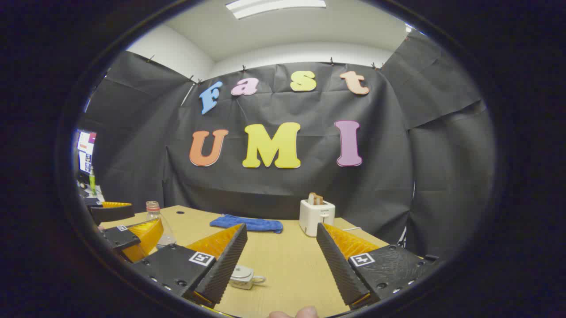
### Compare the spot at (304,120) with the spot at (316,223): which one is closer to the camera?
the spot at (316,223)

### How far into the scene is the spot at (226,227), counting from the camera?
56.7 centimeters

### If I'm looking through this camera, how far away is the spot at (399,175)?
63.1 centimeters

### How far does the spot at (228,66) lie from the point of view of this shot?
147.7 centimeters

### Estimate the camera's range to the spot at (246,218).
75.3 centimeters

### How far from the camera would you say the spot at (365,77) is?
80.5 centimeters

